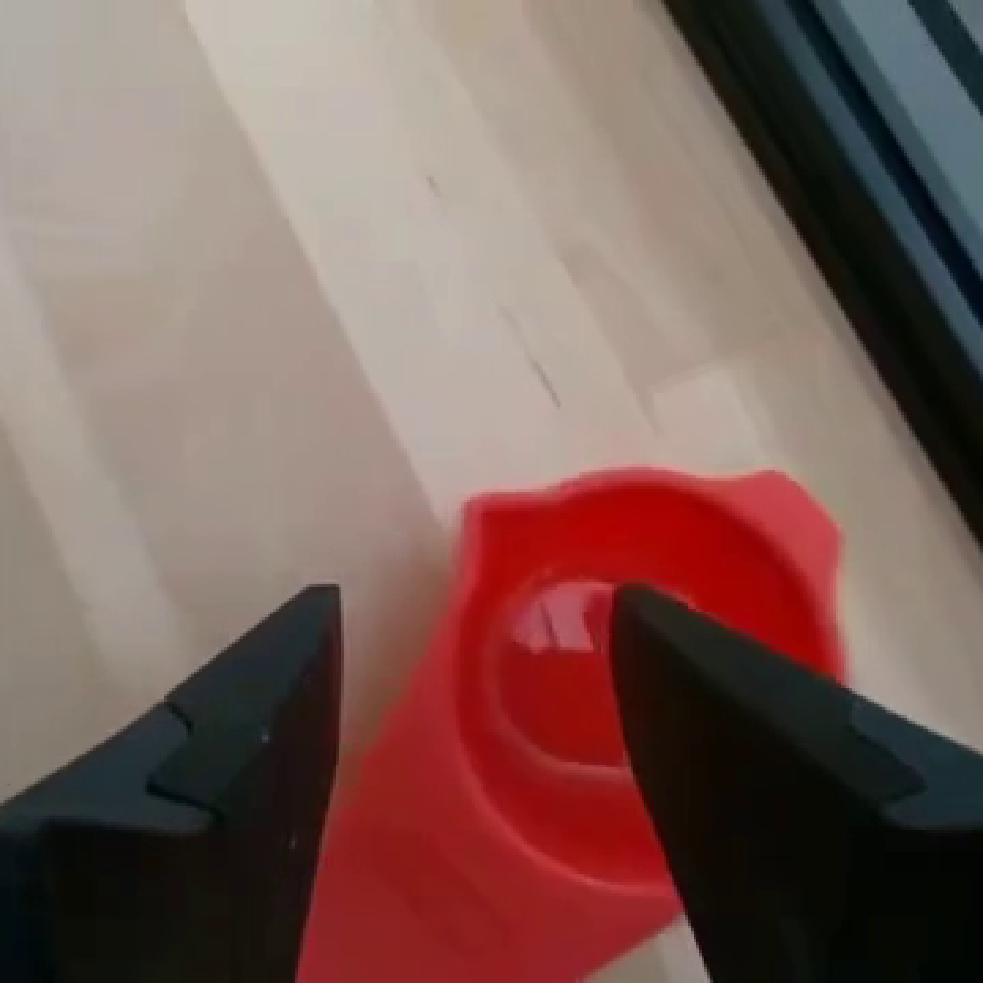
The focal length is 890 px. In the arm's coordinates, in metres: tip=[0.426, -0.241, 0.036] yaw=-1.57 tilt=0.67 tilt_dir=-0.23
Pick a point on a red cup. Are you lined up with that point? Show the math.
Red cup: pixel (547, 705)
Spot straight below the gripper: (448, 659)
Gap right in the image ~ 0.018 m
Gap up in the image ~ -0.005 m
Image right, in the arm's axes = (cos(yaw), sin(yaw)) = (cos(-1.57), sin(-1.57)) = (0.001, -1.000)
Image up, in the arm's axes = (-sin(yaw), cos(yaw)) = (1.000, 0.001)
Move = gap right * image right + gap up * image up = 0.018 * (0.001, -1.000) + (-0.005) * (1.000, 0.001) = (-0.005, -0.018) m
Target = tip + move = (0.426, -0.241) + (-0.005, -0.018) = (0.421, -0.259) m
Distance to move = sqrt((-0.005)**2 + (-0.018)**2) = 0.019 m
Lined up (within 0.02 m)? 0.019 < 0.02, so yes
